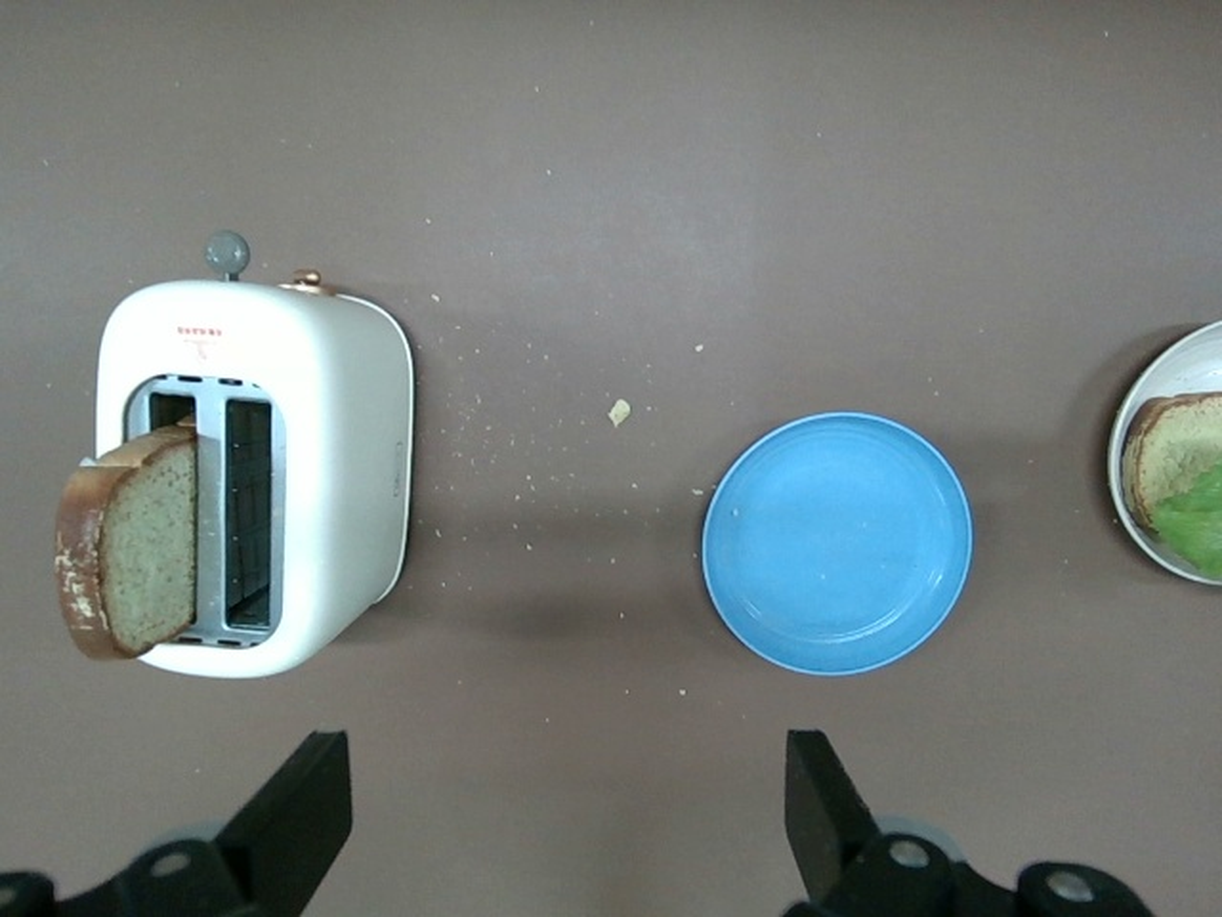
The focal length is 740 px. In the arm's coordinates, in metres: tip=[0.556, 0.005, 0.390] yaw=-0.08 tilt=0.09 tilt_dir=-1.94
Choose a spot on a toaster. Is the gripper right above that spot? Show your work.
Toaster: pixel (294, 381)
Going straight down, the gripper lands at: (617, 458)
Gap right in the picture ≈ -0.164 m
Gap up in the picture ≈ 0.071 m
Picture right, in the arm's axes = (cos(yaw), sin(yaw)) = (cos(-0.08), sin(-0.08)) = (0.997, -0.080)
Picture up, in the arm's axes = (-sin(yaw), cos(yaw)) = (0.080, 0.997)
Move = gap right × picture right + gap up × picture up = -0.164 × (0.997, -0.080) + 0.071 × (0.080, 0.997) = (-0.158, 0.084) m
Target = tip + move = (0.556, 0.005) + (-0.158, 0.084) = (0.398, 0.089) m
Distance to move = √((-0.158)² + 0.084²) = 0.179 m
Lined up (within 0.02 m)? 0.179 ≥ 0.02, so no
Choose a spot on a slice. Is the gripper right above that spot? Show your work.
Slice: pixel (125, 524)
Going straight down, the gripper lands at: (617, 458)
Gap right in the picture ≈ -0.226 m
Gap up in the picture ≈ 0.009 m, ignoring height (the point only appears below the landing spot because of the viewpoint)
Picture right, in the arm's axes = (cos(yaw), sin(yaw)) = (cos(-0.08), sin(-0.08)) = (0.997, -0.080)
Picture up, in the arm's axes = (-sin(yaw), cos(yaw)) = (0.080, 0.997)
Move = gap right × picture right + gap up × picture up = -0.226 × (0.997, -0.080) + 0.009 × (0.080, 0.997) = (-0.225, 0.027) m
Target = tip + move = (0.556, 0.005) + (-0.225, 0.027) = (0.331, 0.032) m
Distance to move = √((-0.225)² + 0.027²) = 0.227 m
Lined up (within 0.02 m)? 0.227 ≥ 0.02, so no
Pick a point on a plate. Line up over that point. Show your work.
Plate: pixel (837, 524)
Going straight down, the gripper lands at: (617, 458)
Gap right in the picture ≈ 0.166 m
Gap up in the picture ≈ -0.052 m
Picture right, in the arm's axes = (cos(yaw), sin(yaw)) = (cos(-0.08), sin(-0.08)) = (0.997, -0.080)
Picture up, in the arm's axes = (-sin(yaw), cos(yaw)) = (0.080, 0.997)
Move = gap right × picture right + gap up × picture up = 0.166 × (0.997, -0.080) + (-0.052) × (0.080, 0.997) = (0.161, -0.065) m
Target = tip + move = (0.556, 0.005) + (0.161, -0.065) = (0.717, -0.060) m
Distance to move = √(0.161² + (-0.065)²) = 0.174 m
Already lined up (within 0.02 m)? 0.174 ≥ 0.02, so no
